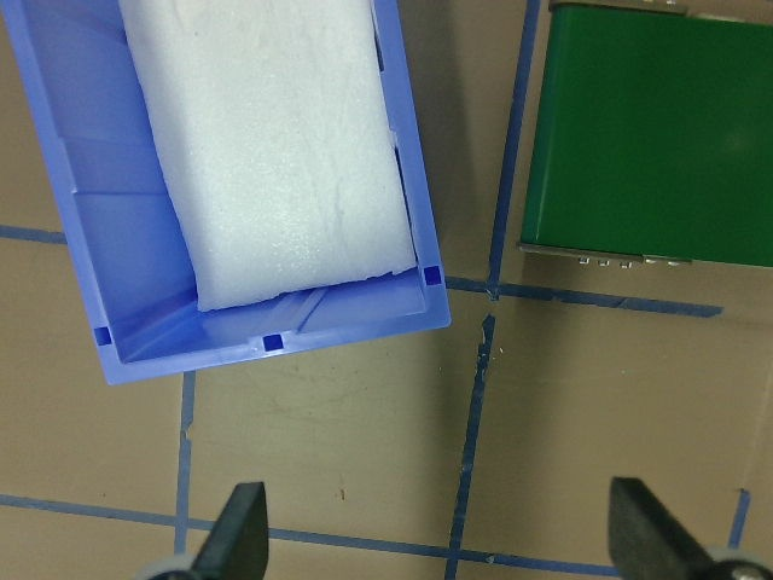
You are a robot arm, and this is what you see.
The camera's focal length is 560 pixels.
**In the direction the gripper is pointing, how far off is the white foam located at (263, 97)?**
Approximately 0.257 meters.

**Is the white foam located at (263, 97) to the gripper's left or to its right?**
Left, as far as I can tell.

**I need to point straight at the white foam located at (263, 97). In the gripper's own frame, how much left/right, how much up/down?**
Move the gripper 0.104 meters left and 0.168 meters up.

